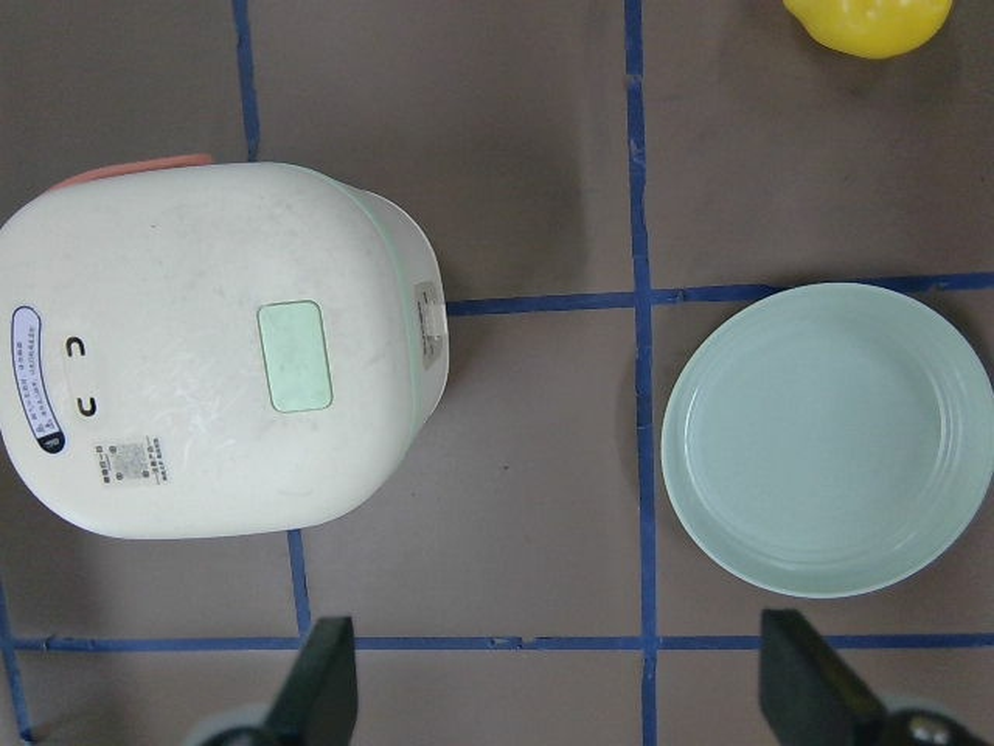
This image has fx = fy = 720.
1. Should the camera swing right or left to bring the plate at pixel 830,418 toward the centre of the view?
right
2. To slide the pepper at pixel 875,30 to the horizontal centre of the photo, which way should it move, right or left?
left
